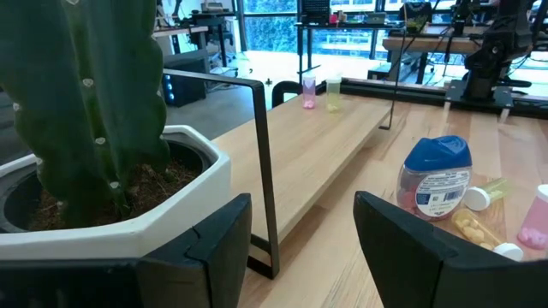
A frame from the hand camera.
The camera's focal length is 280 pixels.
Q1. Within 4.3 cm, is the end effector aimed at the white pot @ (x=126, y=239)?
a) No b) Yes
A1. a

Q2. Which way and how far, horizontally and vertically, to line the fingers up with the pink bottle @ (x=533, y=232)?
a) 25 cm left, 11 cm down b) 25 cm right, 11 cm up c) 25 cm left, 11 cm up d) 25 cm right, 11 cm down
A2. d

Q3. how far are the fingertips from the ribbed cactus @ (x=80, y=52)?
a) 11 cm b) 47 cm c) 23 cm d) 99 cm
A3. a

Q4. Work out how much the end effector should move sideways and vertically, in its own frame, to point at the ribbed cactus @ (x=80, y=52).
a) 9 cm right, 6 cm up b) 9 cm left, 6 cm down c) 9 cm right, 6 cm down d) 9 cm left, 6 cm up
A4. d

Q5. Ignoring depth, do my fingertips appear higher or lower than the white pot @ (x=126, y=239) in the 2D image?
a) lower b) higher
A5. b

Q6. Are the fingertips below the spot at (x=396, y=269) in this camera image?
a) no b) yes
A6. a

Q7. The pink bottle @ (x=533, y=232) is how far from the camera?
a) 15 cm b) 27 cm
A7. b

